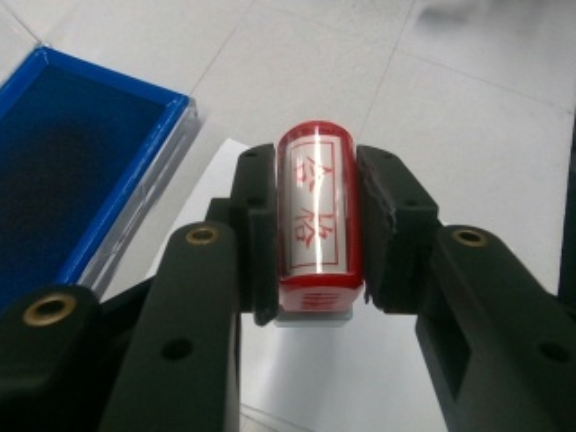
<question>What depth would a depth sensor at the camera report for the surface at (288, 411) (cm)? Just the number.</question>
<answer>14.7</answer>
<question>camera to the surface at (17, 281) distance pls
Report lengths in cm. Just the number.</question>
<answer>14.8</answer>
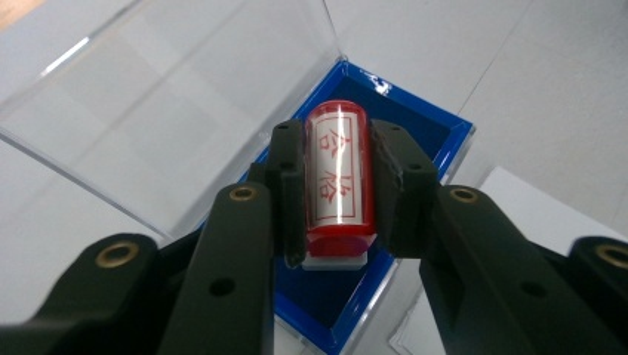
<question>What depth would a depth sensor at the camera report for the surface at (421, 122) (cm)? Just the number.</question>
<answer>17.2</answer>
<question>camera to the surface at (362, 160) distance pls
Report lengths in cm. Just the number.</question>
<answer>10.4</answer>
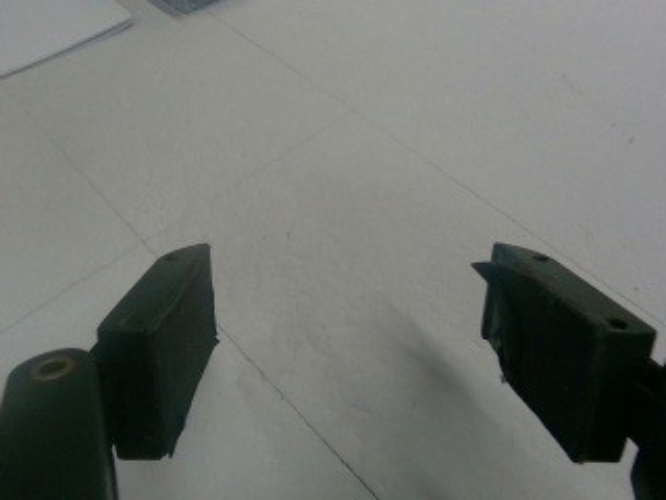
<question>What depth would a depth sensor at the camera report for the surface at (479, 28) (cm)? Just the number.</question>
<answer>21.8</answer>
<question>camera to the surface at (248, 53) distance pls
Report lengths in cm. Just the number.</question>
<answer>18.9</answer>
